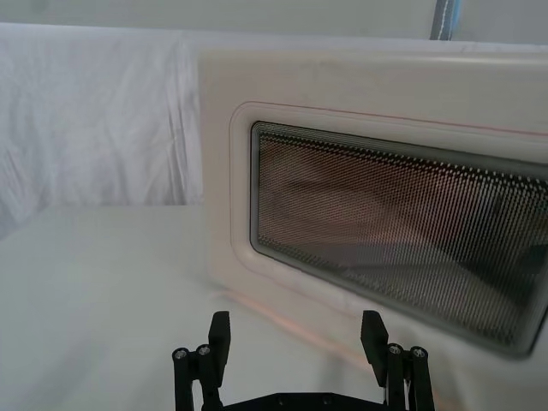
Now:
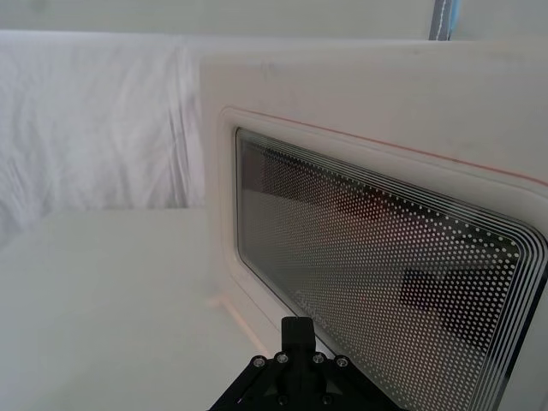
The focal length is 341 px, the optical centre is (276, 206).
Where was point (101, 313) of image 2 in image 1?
[97, 310]
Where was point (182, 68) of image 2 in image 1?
[182, 65]
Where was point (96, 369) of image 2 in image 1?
[91, 365]
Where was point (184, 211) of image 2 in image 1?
[183, 208]
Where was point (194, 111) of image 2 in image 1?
[193, 108]
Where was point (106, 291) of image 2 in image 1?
[102, 287]
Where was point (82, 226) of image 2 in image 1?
[79, 222]
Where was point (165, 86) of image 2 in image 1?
[164, 82]
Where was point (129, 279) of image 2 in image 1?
[126, 276]
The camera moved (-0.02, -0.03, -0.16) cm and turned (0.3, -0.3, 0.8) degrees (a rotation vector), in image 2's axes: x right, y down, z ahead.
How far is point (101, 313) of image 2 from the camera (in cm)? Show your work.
Match in image 1: (97, 310)
Lens distortion: small
Without the rotation = (97, 310) rotated by (-0.3, 0.3, -0.8) degrees = (100, 314)
Parallax in x = 100 - 101 = -1 px, too small to triangulate
Depth: about 36.6 cm
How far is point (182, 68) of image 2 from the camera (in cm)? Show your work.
Match in image 1: (182, 65)
Lens distortion: small
Without the rotation = (182, 65) rotated by (-0.3, 0.3, -0.8) degrees = (182, 69)
Parallax in y = 69 - 68 = 1 px, too small to triangulate
Depth: about 61.2 cm
